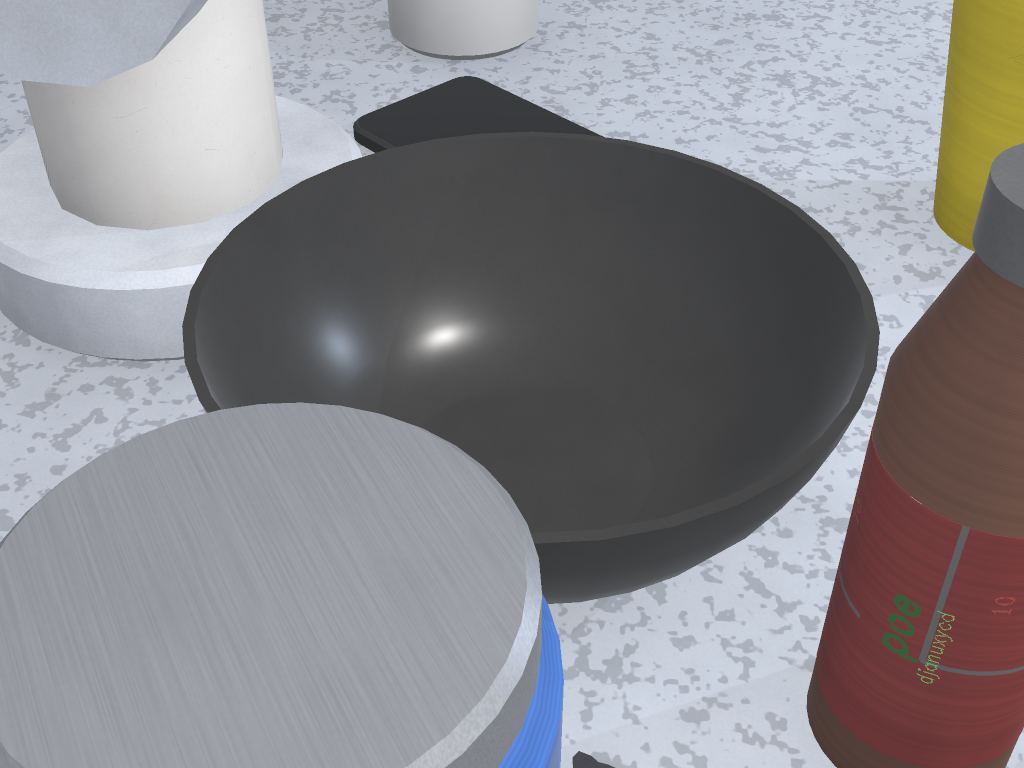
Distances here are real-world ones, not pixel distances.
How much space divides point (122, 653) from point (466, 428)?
0.22 metres

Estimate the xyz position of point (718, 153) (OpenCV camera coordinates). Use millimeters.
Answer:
(85, -95, 504)

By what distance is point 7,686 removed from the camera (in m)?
0.15

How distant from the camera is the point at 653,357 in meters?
0.38

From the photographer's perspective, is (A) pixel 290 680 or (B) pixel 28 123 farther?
(B) pixel 28 123

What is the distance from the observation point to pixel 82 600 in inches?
6.25

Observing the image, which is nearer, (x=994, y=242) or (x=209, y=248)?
(x=994, y=242)

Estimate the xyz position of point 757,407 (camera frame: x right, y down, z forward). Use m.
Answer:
(0.069, 0.007, 0.345)

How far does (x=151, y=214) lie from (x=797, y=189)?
0.25m

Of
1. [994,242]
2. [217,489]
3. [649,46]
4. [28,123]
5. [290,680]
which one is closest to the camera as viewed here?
[290,680]

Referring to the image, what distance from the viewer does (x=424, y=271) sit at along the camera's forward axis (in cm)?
38.5

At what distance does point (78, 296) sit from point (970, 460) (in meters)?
0.27

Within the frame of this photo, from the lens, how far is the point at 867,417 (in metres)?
0.38

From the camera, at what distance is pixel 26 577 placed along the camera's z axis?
6.37 inches

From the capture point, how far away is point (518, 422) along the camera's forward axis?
0.37m

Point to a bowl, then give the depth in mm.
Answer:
(557, 334), 389 mm

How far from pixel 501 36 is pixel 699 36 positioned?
100 millimetres

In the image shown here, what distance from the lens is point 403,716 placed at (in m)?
0.14
